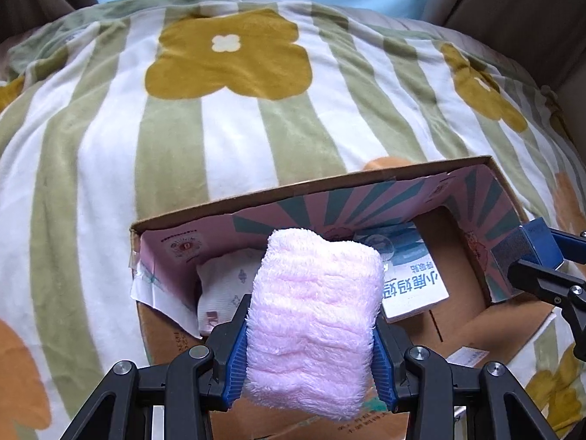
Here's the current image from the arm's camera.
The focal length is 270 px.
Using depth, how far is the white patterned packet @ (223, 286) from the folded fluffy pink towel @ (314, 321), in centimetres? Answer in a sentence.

My estimate is 11.1 centimeters.

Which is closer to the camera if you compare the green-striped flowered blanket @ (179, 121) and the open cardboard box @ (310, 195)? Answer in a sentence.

The open cardboard box is nearer the lens.

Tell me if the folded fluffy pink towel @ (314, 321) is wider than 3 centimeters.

yes

